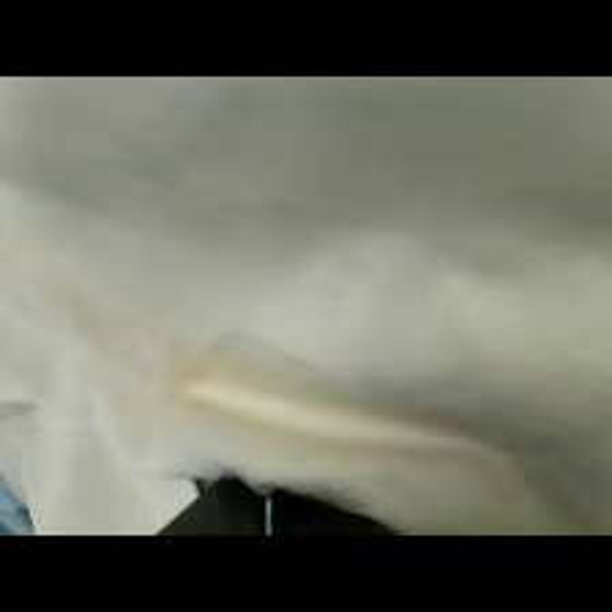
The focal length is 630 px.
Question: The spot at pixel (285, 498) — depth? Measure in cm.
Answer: 15.2

